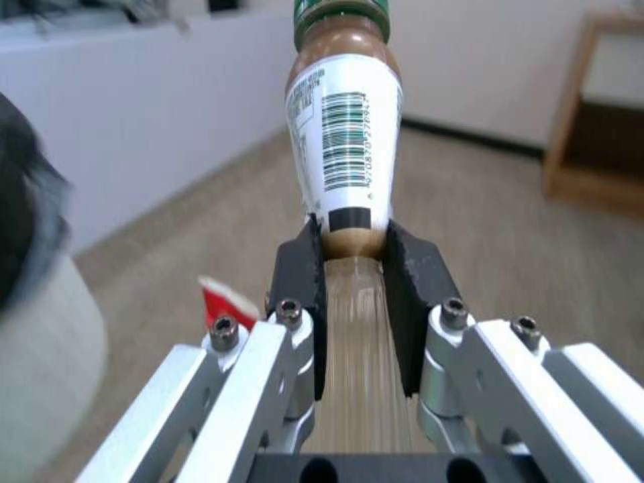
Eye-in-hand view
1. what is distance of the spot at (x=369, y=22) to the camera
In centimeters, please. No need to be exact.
14
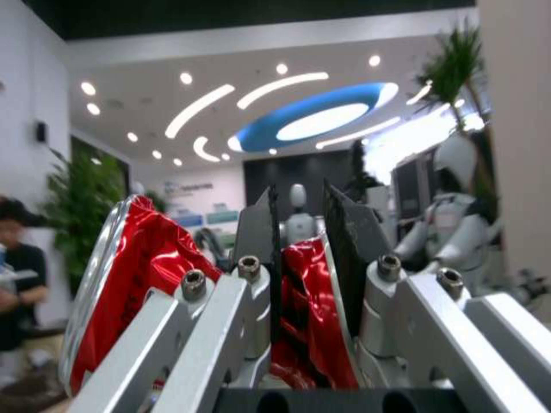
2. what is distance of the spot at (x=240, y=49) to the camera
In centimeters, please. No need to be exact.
369
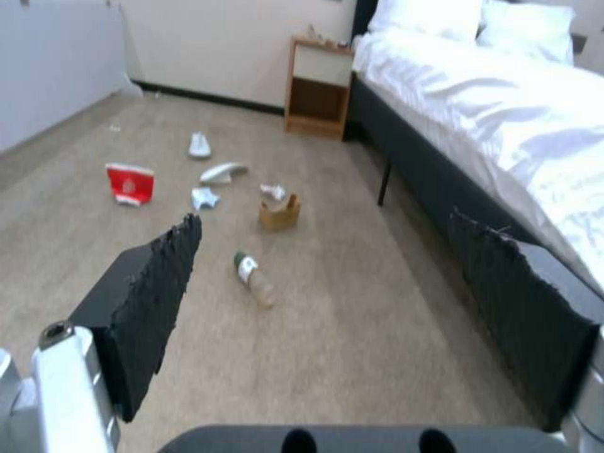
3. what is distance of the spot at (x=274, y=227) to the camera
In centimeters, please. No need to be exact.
115
